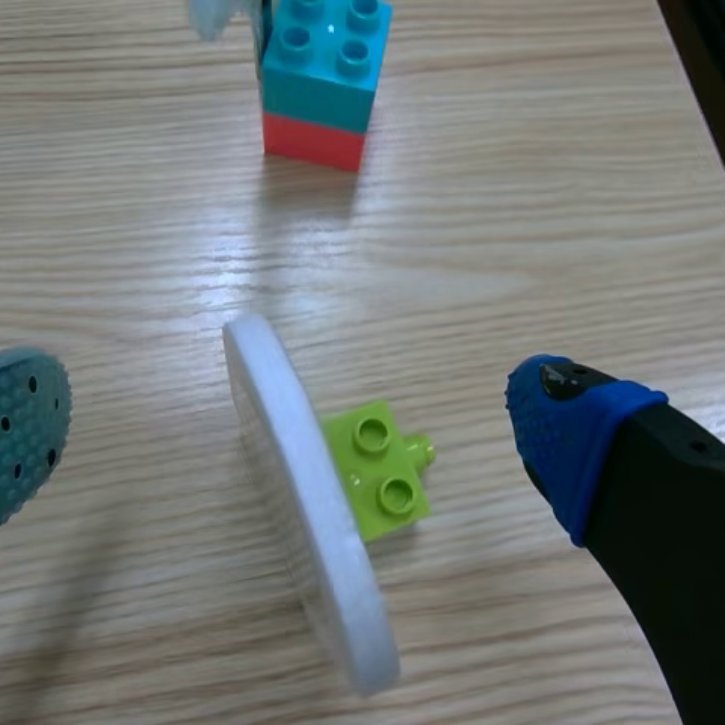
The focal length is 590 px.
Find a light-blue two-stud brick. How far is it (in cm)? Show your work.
Pixel: (328, 44)
Edges: (267, 44), (379, 69)
Size in the image = sqrt((379 - 267)^2 + (69 - 44)^2) = 115 px
Real size: about 3.2 cm
Distance = focal length * real size / size in the image = 590 * 3.2 / 115 = 16.4 cm
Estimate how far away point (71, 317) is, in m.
0.174
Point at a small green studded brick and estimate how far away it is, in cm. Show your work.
Pixel: (379, 461)
Edges: (365, 405), (408, 524)
Size in the image = sqrt((408 - 365)^2 + (524 - 405)^2) = 127 px
Real size: about 3.5 cm
Distance = focal length * real size / size in the image = 590 * 3.5 / 127 = 16.3 cm
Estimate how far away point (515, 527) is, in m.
0.173
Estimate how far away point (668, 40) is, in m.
0.237
